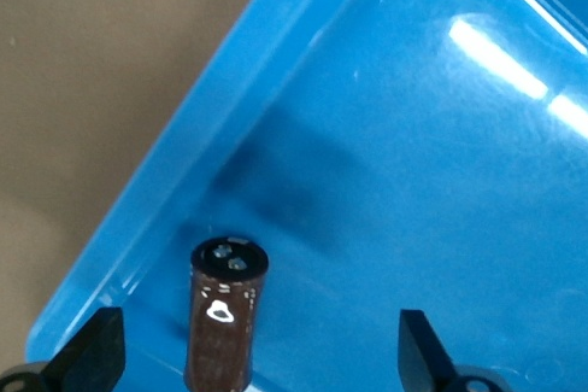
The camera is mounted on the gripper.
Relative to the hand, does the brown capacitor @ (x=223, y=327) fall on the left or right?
Left, as far as I can tell.

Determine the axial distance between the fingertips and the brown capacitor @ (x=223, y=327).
That'd be 6mm.

